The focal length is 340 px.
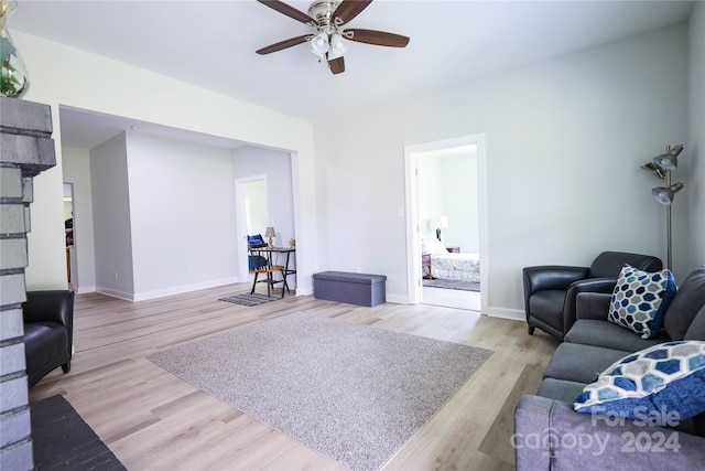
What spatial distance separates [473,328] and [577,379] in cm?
218

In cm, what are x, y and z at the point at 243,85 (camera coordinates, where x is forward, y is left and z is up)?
(398, 129, 178)

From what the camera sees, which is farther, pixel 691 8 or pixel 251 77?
pixel 251 77

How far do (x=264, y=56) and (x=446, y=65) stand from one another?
1902mm

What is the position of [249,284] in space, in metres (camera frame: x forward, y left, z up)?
(6.86, 2.11, -0.99)

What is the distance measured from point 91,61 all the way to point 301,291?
389cm

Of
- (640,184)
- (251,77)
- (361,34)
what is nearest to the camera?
(361,34)

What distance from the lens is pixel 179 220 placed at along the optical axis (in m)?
6.18

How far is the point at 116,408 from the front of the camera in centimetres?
220

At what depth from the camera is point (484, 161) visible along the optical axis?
400 centimetres

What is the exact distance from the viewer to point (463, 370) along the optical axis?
8.54ft

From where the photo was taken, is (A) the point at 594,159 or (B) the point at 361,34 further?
(A) the point at 594,159

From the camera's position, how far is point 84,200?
641 cm

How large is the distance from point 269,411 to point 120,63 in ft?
11.7

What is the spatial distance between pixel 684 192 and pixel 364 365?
316cm

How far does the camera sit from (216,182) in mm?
6801

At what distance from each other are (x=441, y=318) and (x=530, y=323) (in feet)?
3.40

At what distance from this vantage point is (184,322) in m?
4.17

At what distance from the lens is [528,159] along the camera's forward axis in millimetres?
3732

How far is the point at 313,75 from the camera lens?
3.76 m

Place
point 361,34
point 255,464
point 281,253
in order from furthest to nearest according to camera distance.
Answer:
point 281,253 > point 361,34 > point 255,464

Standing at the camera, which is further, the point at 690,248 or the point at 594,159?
the point at 594,159

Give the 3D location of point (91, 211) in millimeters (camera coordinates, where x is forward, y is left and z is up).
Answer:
(6484, 5041, 469)
